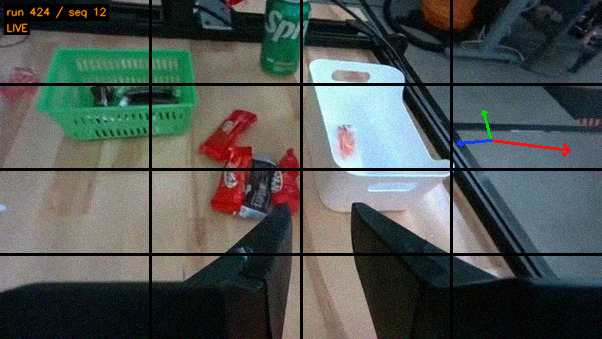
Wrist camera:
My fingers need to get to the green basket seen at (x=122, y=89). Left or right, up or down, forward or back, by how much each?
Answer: Go 24.2 centimetres to the left, 0.9 centimetres up and 31.3 centimetres forward.
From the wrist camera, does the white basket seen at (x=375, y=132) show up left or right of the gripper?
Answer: That's right.
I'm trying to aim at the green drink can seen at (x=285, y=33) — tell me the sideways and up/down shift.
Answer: 3.0 centimetres to the left and 8.0 centimetres up, roughly.
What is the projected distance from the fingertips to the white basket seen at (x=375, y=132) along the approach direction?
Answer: Still 34.6 centimetres.
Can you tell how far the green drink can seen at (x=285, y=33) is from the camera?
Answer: 43.1 centimetres.
